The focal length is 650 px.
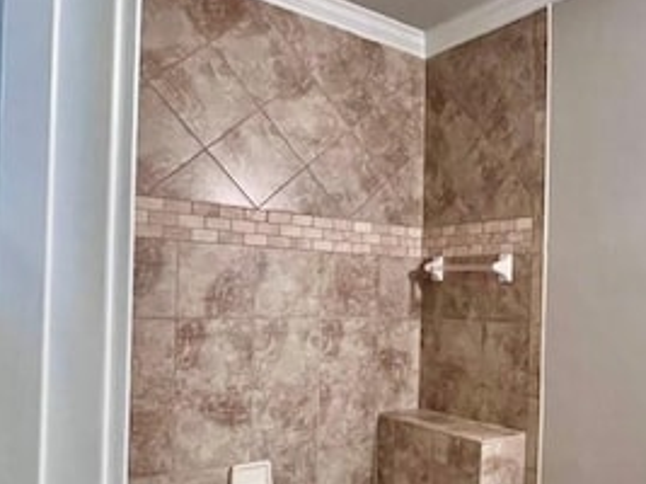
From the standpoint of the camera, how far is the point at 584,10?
7.60 feet

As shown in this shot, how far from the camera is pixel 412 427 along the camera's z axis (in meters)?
2.69

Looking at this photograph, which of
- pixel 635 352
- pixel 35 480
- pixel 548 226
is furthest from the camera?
pixel 548 226

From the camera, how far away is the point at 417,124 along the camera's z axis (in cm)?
311

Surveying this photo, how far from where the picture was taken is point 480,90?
2.78m

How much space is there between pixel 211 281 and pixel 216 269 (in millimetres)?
49

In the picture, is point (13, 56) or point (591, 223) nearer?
point (13, 56)

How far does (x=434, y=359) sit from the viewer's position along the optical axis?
293 cm

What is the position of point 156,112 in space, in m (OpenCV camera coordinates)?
(-0.54, -0.45, 2.62)

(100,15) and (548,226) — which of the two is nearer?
(100,15)

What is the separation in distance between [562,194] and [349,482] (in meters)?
1.55

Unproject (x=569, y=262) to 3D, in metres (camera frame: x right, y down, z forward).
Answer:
(0.92, 0.07, 2.28)

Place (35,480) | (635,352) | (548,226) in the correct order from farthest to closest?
(548,226), (635,352), (35,480)

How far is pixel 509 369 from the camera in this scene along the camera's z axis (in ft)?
8.23

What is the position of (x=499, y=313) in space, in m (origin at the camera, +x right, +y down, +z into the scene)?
(0.73, 0.30, 2.58)

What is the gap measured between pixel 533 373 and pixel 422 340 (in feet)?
2.38

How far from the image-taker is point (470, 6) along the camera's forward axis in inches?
110

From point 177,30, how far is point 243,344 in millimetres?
1185

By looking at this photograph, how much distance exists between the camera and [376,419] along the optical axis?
9.55 feet

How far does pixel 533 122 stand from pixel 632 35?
0.51 m

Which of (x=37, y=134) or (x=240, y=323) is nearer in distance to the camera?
(x=37, y=134)

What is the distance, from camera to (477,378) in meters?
2.66

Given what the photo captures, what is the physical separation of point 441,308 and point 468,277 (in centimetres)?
23
